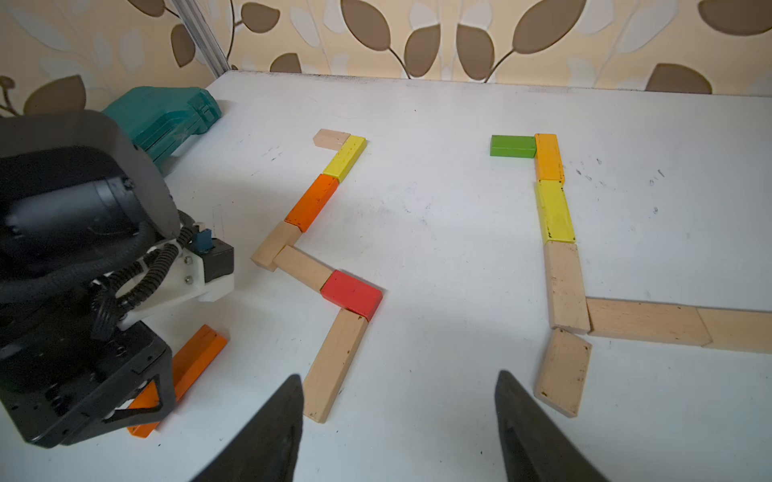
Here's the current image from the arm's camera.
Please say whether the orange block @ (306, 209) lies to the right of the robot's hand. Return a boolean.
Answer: False
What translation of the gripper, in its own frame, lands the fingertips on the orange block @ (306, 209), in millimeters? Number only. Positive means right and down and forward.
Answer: (-118, 48, 287)
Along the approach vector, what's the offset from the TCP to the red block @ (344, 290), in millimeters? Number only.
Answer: 178
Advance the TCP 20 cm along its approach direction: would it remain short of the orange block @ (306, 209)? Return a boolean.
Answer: True
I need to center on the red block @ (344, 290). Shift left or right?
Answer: left
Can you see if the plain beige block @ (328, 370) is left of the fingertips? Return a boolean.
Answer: True
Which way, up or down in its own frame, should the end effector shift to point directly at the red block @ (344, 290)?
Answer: down
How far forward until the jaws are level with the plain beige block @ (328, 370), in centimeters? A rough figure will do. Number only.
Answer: 11
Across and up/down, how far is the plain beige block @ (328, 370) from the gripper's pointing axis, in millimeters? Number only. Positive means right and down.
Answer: (-59, 128)
